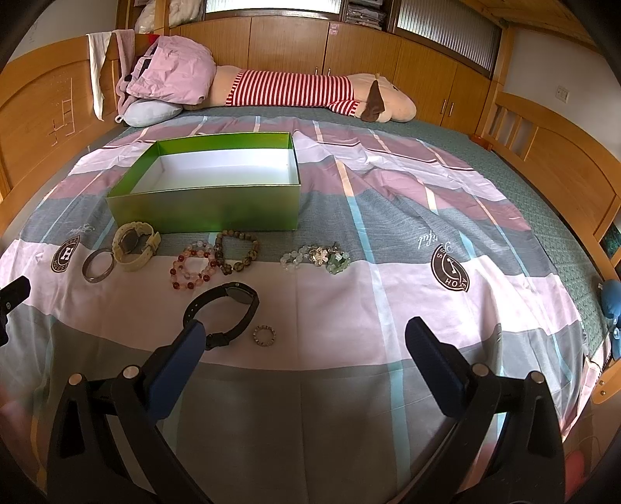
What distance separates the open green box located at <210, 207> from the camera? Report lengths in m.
0.277 metres
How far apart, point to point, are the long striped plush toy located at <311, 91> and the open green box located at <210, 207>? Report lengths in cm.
83.9 centimetres
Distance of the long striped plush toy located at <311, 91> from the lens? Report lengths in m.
0.831 metres
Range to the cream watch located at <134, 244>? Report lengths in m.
0.275 metres
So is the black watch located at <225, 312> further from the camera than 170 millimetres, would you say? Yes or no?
Yes
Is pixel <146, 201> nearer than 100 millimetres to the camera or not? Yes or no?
No
